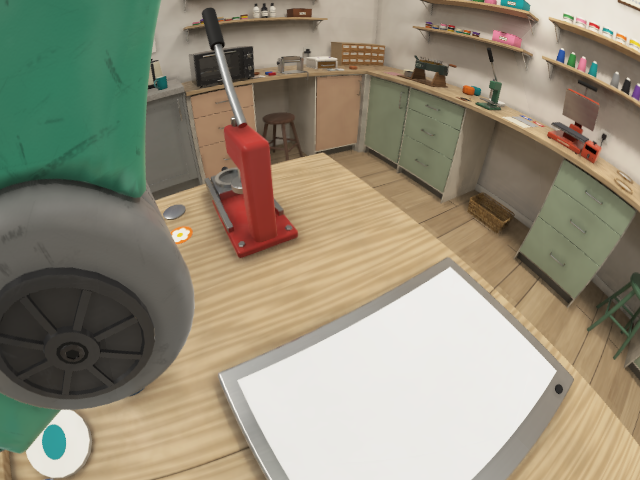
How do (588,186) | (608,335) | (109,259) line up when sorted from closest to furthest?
(109,259)
(588,186)
(608,335)

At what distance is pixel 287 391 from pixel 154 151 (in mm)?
2095

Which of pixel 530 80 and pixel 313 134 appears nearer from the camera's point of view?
pixel 530 80

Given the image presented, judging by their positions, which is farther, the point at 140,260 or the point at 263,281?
the point at 263,281

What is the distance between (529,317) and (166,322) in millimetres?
1860

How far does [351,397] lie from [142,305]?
288mm

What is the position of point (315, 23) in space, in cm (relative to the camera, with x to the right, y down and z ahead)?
(-4.5, -217.1, 227.3)

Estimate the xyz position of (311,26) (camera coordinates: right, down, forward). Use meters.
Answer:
(-0.085, -2.131, 2.278)

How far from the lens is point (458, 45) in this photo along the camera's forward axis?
1.90 m

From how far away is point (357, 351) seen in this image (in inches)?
13.36

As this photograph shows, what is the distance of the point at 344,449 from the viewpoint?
9.69 inches

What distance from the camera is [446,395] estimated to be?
288 mm

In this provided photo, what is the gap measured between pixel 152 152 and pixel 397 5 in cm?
277.5

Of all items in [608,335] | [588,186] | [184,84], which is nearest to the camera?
[588,186]

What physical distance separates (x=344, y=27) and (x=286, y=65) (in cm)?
79.7

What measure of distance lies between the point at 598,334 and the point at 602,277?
0.55 metres

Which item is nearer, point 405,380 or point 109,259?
point 109,259

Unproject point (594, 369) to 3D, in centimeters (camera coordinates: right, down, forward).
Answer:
(164.5, 77.6, 99.9)

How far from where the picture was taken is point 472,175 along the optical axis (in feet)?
7.25

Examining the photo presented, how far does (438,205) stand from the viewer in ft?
7.07

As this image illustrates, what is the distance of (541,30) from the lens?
3.965ft

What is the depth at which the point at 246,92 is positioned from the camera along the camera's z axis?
6.279ft

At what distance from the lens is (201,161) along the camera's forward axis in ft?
6.83
